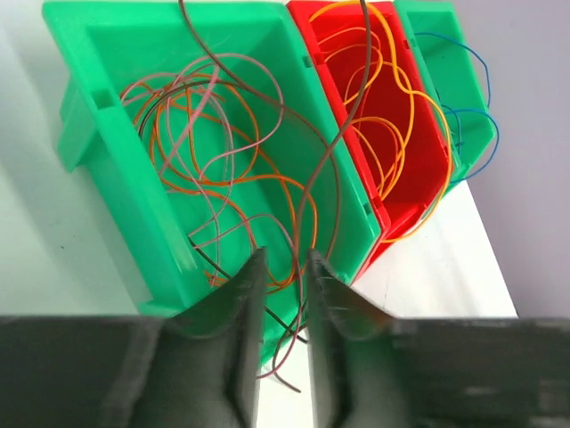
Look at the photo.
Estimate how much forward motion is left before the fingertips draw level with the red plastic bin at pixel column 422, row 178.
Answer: Approx. 13.6 centimeters
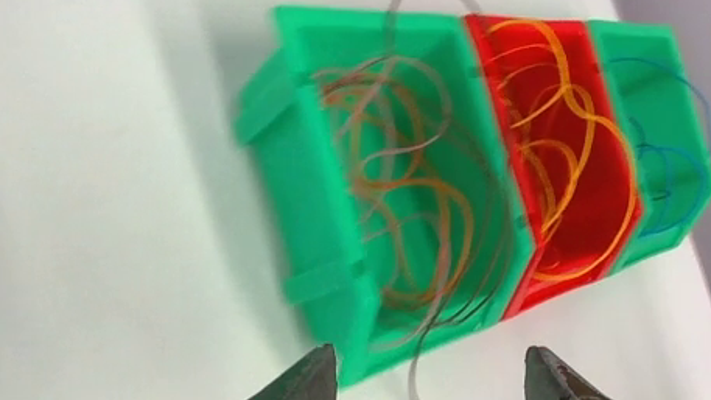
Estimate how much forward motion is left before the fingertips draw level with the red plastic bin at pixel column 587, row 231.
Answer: Approx. 24.0 centimeters
